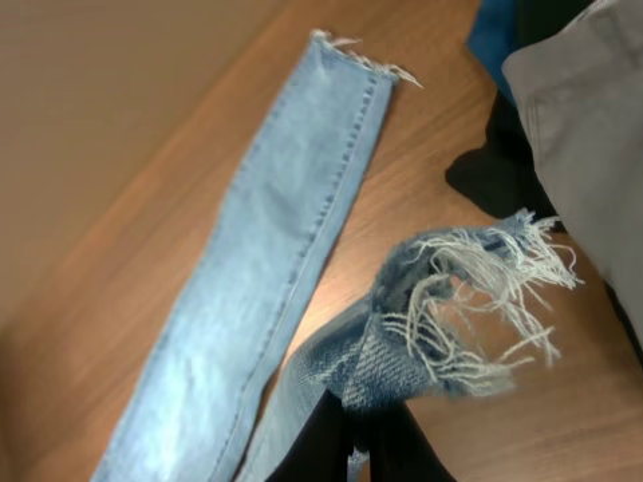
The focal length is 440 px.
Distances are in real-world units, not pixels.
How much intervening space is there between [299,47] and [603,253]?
0.369 meters

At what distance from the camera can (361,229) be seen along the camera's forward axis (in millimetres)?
433

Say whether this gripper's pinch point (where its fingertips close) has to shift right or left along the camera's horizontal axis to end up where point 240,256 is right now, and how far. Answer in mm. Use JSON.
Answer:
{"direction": "left", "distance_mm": 104}

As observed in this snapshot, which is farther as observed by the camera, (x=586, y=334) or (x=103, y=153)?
(x=103, y=153)

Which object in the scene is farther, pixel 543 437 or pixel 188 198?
pixel 188 198

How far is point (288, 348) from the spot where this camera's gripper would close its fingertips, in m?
0.405

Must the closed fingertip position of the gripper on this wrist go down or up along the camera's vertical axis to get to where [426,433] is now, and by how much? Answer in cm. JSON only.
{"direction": "down", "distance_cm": 14.2}

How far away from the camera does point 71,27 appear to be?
412 millimetres

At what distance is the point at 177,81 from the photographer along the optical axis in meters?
0.523

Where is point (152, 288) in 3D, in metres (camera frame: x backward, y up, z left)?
(-0.633, -0.067, 0.236)

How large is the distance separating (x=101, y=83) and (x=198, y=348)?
0.331 meters

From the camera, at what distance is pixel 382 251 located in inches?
16.54

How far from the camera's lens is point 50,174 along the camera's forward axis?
0.578 m

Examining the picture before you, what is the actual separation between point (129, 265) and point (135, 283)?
30 millimetres

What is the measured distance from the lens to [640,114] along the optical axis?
261 millimetres

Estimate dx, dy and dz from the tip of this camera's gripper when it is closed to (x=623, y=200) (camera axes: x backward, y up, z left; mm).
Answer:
(-165, 61, -184)

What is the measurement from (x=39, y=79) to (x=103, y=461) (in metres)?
0.569

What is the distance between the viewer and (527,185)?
0.323m

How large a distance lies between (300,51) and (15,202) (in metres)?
0.424

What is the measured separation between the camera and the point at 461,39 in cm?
37.3

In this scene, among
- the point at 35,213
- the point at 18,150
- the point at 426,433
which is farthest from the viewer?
the point at 35,213

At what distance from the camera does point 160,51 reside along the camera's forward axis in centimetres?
47.6

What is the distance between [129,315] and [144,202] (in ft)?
0.554

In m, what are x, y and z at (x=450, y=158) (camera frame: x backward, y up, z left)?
(-0.380, 0.074, -0.116)

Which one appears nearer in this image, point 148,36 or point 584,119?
point 584,119

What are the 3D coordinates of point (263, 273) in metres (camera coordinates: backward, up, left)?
(-0.510, -0.038, 0.066)

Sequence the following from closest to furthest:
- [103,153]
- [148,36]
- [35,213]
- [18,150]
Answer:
[148,36] → [18,150] → [103,153] → [35,213]
